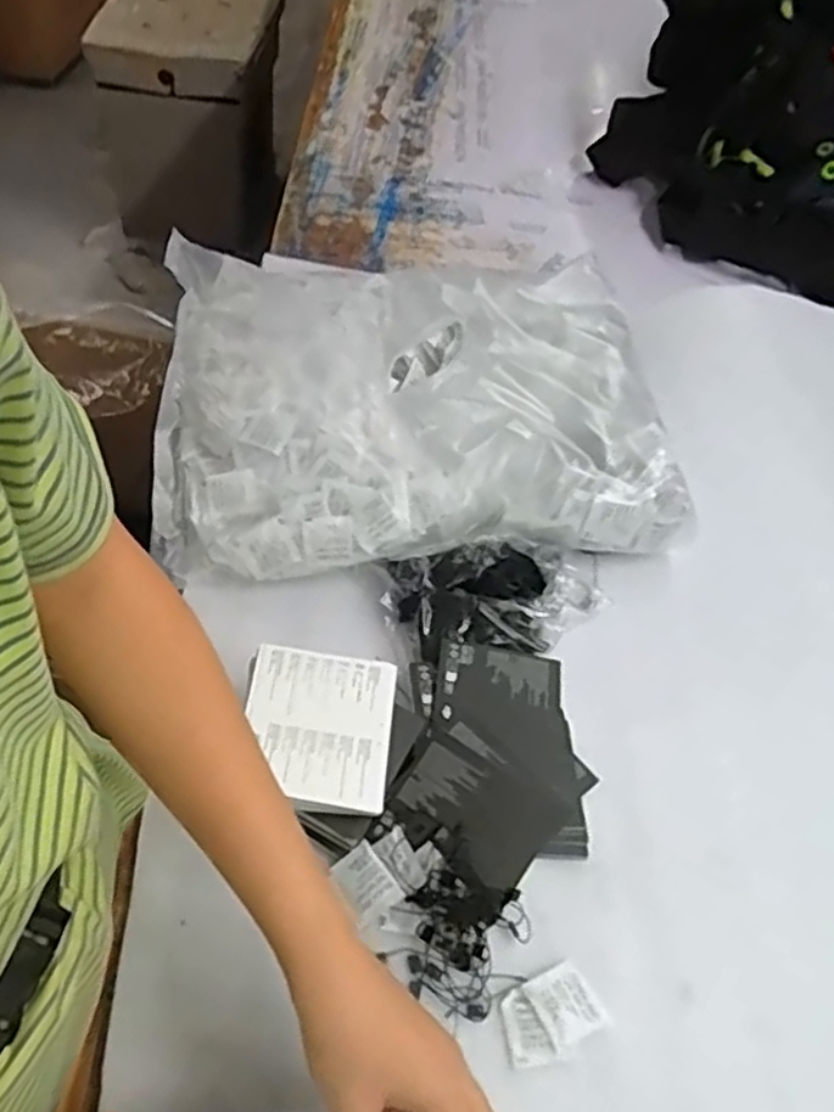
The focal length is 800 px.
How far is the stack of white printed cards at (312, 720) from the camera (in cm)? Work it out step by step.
Edge pixels: (321, 653), (321, 813)
Physical size ≈ 10.2 cm
Size in pixels = 813 - 653 = 160 px
Depth = focal length * physical size / size in pixels = 800 * 10.2 / 160 = 51.0 cm
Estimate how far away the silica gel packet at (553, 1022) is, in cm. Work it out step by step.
Edge pixels: (508, 1055), (603, 1005)
Physical size ≈ 6.6 cm
Size in pixels = sqrt((603 - 508)^2 + (1055 - 1005)^2) = 107 px
Depth = focal length * physical size / size in pixels = 800 * 6.6 / 107 = 49.3 cm
